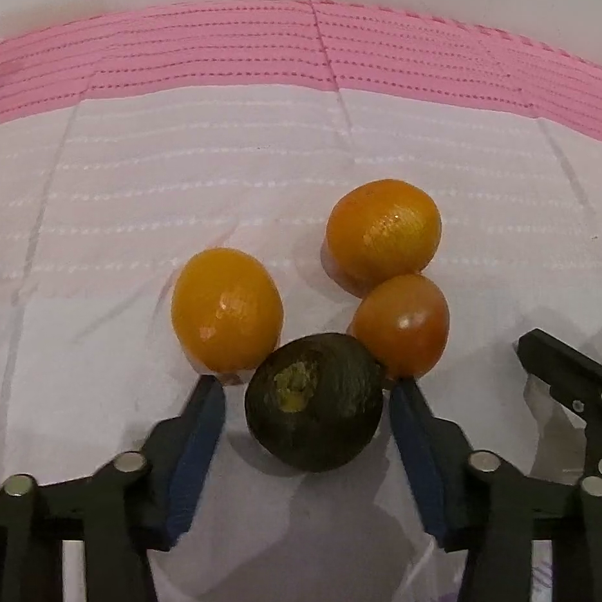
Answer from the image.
Input: Compared with 0.83 inches, is the dark round fruit at <313, 400> wider?
1) No 2) Yes
Output: 2)
Input: I need to know whether the larger orange at <383, 235> is too wide for fingers that open to 0.7 inches. Is it?
1) Yes 2) No
Output: 1)
Input: Along the camera's axes, how far is it from the dark round fruit at <313, 400> to the larger orange at <383, 235> in each of left/right, up/down and forward/back?
1) right: 0.9 inches, up: 1.8 inches and forward: 0.9 inches 2) left: 0.9 inches, up: 1.8 inches and forward: 0.9 inches 3) left: 0.9 inches, down: 1.8 inches and forward: 0.9 inches 4) right: 0.9 inches, down: 1.8 inches and forward: 0.9 inches
Output: 1)
Input: which way would the reddish-orange fruit at <400, 323> have to go, left or right, to be in the middle of the frame horizontally?
1) left 2) right
Output: 1)
